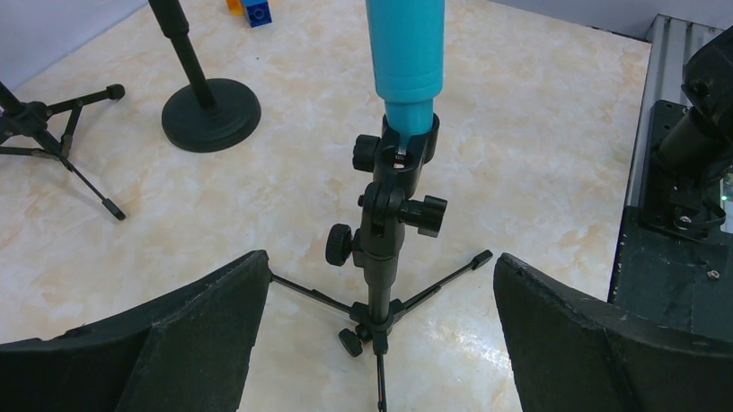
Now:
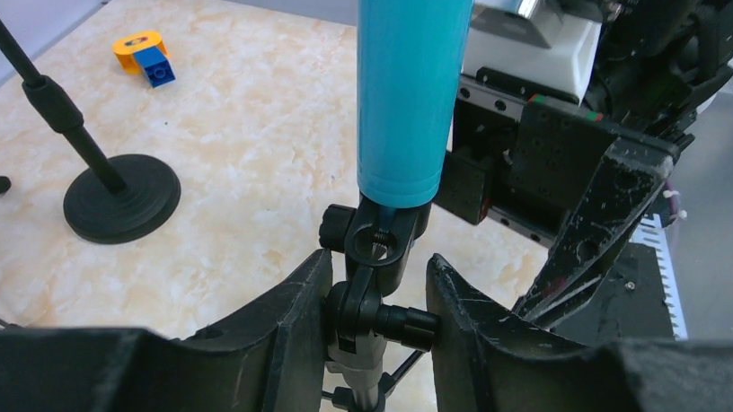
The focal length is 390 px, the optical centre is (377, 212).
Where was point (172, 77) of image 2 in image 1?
[269, 20]
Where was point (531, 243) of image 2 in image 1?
[602, 214]
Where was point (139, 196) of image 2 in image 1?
[224, 113]
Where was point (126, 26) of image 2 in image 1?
out of view
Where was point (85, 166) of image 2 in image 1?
[184, 82]
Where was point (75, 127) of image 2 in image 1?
[181, 34]
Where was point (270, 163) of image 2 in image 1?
[345, 103]
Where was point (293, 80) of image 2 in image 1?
hidden
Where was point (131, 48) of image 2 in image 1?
out of view
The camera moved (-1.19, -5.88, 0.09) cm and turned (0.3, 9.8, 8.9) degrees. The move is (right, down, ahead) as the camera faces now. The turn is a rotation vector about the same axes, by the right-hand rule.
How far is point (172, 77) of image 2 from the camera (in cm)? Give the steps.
Same point in image 1: (269, 20)
Lens distortion: small
Without the rotation = (269, 20) rotated by (-0.3, -9.8, -8.9) degrees = (162, 34)
Shift in y = 34 − 77 = -43 px
Pixels from centre = 34 − 212 = -178 px
Depth = (focal length × move down − pixels from centre × move ahead) ÷ shift = (390 × (-5.88) − (-178) × 0.09) ÷ (-43) = (-2293.2 − (-16.02)) ÷ (-43) = -2277.18 ÷ (-43) = 53.0 cm
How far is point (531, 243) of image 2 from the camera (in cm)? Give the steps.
Same point in image 1: (602, 214)
Lens distortion: small
Without the rotation = (602, 214) rotated by (-0.3, -9.8, -8.9) degrees = (519, 189)
Shift in y = 189 − 243 = -54 px
Pixels from centre = 189 − 212 = -23 px
Depth = (focal length × move down − pixels from centre × move ahead) ÷ shift = (390 × (-5.88) − (-23) × 0.09) ÷ (-54) = (-2293.2 − (-2.07)) ÷ (-54) = -2291.13 ÷ (-54) = 42.4 cm
